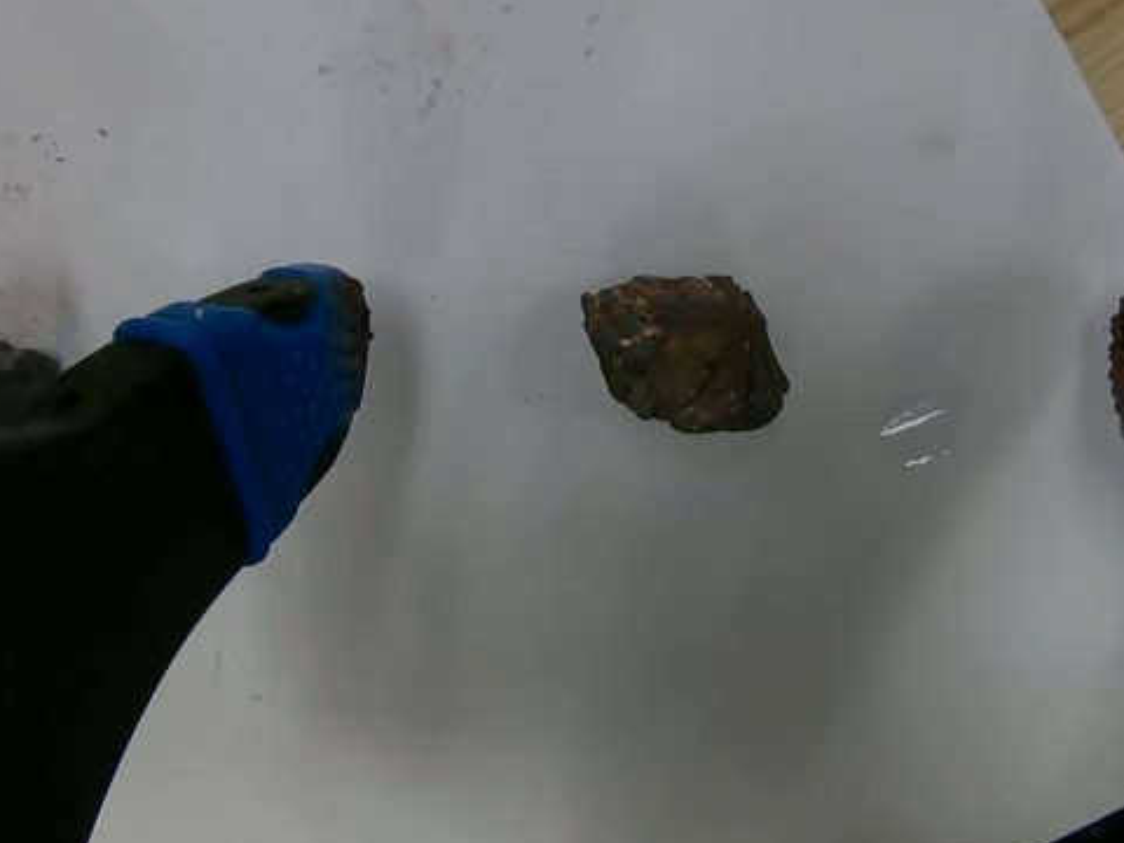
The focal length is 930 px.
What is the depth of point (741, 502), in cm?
13.6
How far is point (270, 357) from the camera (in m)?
0.09
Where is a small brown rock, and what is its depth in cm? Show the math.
Location: (684, 352)
Edges: (595, 354), (773, 354)
Span in pixels = 773 - 595 = 178 px
Physical span ≈ 2.2 cm
Distance from the camera = focal length · physical span / span in pixels = 930 · 2.2 / 178 = 11.5 cm
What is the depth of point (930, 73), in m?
0.11
